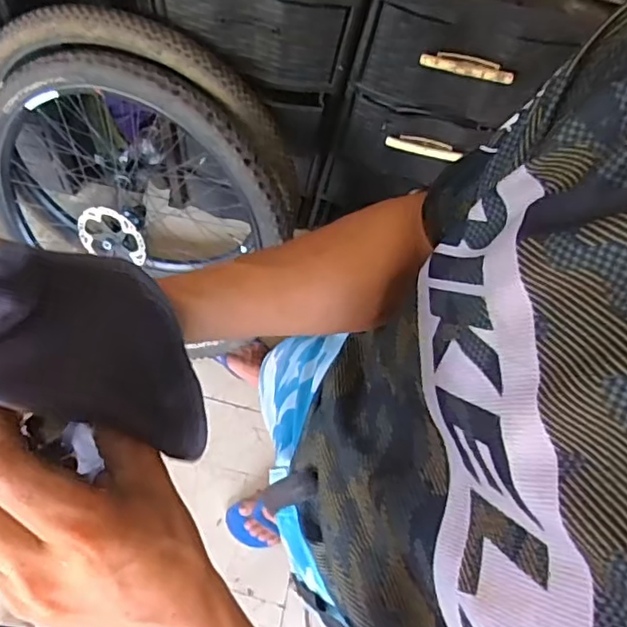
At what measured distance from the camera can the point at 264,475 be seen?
4.555 feet

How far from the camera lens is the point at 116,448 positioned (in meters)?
0.277

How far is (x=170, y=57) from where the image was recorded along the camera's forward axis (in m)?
0.916

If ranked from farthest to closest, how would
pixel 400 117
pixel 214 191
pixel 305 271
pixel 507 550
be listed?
pixel 214 191 > pixel 400 117 > pixel 305 271 > pixel 507 550

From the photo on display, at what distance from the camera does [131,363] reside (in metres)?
0.297

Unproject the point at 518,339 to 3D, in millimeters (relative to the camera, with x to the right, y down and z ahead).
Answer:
(82, 9, 255)

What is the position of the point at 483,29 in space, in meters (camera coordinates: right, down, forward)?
(0.244, -0.413, 0.834)

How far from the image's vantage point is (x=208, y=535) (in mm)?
1325

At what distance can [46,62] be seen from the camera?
937 millimetres

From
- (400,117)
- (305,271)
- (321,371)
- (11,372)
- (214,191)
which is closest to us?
(11,372)

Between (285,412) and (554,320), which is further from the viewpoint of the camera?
(285,412)

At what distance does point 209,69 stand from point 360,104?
0.279m

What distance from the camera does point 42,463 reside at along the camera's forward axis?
0.232 m

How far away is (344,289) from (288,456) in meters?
0.276

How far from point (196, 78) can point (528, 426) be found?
2.859 ft

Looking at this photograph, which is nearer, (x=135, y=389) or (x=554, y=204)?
(x=554, y=204)

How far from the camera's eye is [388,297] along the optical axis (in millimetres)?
448

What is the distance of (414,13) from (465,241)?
675mm

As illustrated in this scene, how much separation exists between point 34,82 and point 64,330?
910mm

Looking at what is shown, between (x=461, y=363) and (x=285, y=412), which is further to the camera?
(x=285, y=412)

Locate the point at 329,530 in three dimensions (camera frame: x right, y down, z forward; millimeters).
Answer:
(7, 147, 431)

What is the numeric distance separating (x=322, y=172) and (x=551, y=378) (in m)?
1.141

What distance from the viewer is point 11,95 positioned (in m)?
1.002
